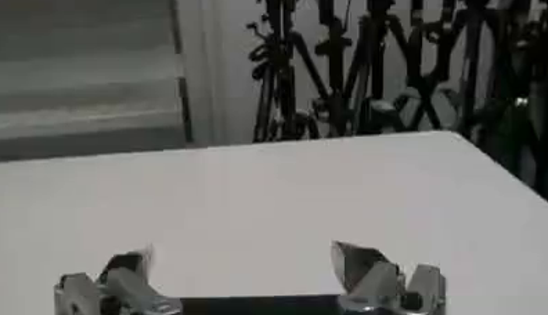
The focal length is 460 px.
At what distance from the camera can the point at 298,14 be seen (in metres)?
1.617

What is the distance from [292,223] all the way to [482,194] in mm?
219

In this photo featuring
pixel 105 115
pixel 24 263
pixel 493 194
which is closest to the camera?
pixel 24 263

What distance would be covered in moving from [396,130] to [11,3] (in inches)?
49.65

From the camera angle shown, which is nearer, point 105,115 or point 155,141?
point 105,115

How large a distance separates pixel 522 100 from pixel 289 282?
3.276 ft

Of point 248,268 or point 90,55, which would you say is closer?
point 248,268

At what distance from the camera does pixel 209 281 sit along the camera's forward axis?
405 millimetres

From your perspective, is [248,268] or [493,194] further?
[493,194]

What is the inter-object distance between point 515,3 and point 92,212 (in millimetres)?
1093

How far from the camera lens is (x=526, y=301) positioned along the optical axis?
1.193 ft

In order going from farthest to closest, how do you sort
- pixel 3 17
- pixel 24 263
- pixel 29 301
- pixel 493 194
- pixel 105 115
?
1. pixel 3 17
2. pixel 105 115
3. pixel 493 194
4. pixel 24 263
5. pixel 29 301

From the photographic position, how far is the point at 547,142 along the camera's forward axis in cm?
129.6

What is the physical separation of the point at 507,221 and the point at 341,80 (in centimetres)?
85.5

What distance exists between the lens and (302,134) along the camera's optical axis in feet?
4.042

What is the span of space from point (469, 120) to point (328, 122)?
385 millimetres

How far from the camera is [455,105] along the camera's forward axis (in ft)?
4.666

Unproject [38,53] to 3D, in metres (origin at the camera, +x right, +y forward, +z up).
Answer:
(-0.778, 1.446, 0.344)

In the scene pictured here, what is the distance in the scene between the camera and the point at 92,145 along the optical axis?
1.522m

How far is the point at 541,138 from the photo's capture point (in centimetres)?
131.9

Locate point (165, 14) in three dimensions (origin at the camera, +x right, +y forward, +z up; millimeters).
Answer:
(-345, 1426, 452)

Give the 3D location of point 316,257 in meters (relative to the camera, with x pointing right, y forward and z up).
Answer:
(0.038, 0.433, -0.094)

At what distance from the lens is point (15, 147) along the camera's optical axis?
1516mm
